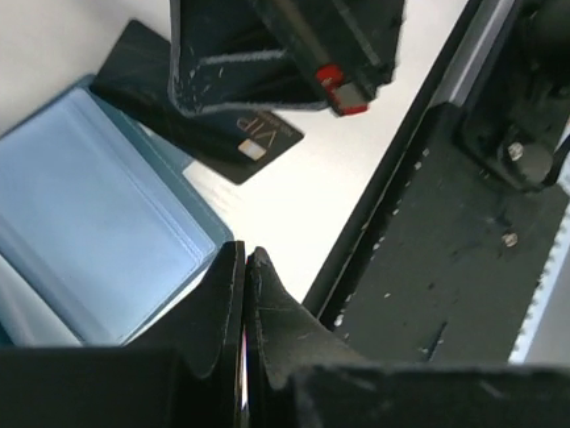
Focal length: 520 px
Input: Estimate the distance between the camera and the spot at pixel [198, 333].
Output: 0.084 metres
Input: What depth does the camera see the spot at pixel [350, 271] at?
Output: 0.286 metres
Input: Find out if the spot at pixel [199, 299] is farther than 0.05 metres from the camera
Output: Yes
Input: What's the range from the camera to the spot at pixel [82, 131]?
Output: 0.215 metres
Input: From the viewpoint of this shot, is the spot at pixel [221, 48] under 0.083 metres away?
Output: No
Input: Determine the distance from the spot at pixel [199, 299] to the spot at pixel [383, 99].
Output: 0.228 metres
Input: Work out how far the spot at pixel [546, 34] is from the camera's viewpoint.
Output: 0.320 metres
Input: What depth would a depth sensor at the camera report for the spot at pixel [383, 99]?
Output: 0.300 metres
